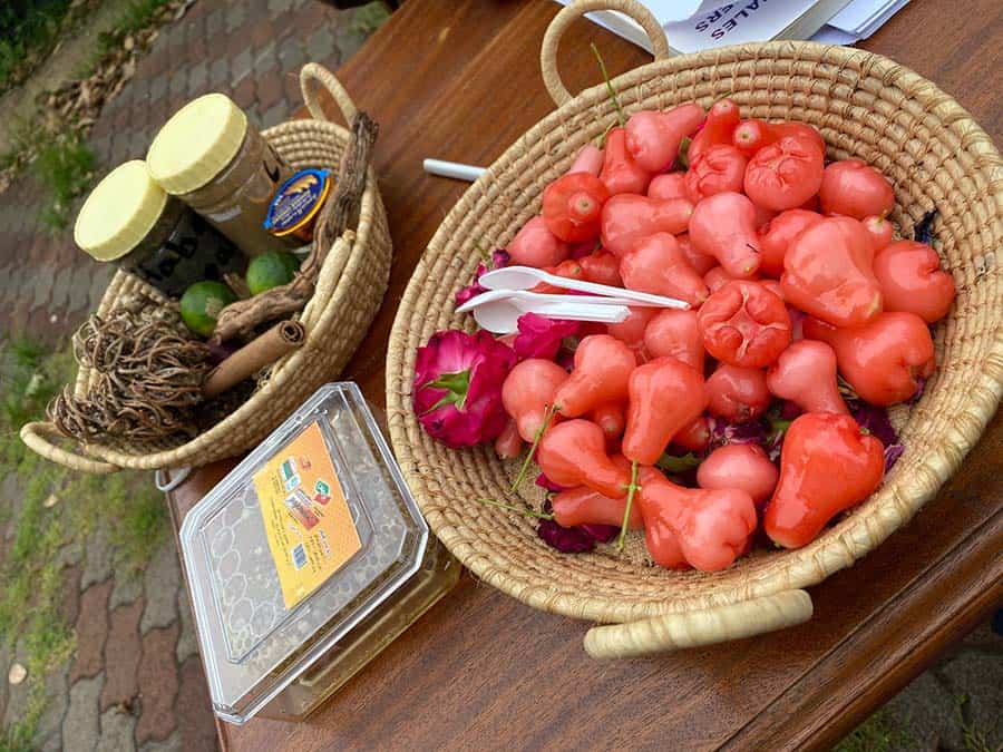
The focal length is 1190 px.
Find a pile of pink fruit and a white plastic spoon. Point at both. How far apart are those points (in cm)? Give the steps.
Pile of pink fruit: at (702, 367), depth: about 70.7 cm
White plastic spoon: at (541, 275), depth: about 75.6 cm
Offset across the image: about 11.1 cm
Depth offset = 75.6 - 70.7 = 4.9 cm
Distance = sqrt(offset across the image^2 + depth offset^2) = sqrt(11.1^2 + 4.9^2) = 12.1 cm
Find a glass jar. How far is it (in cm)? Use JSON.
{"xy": [152, 233], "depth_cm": 87.5}
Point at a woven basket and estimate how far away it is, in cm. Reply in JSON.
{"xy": [319, 318], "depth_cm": 83.3}
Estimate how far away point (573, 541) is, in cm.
71.1
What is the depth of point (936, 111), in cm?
68.3
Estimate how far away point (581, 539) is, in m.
0.71
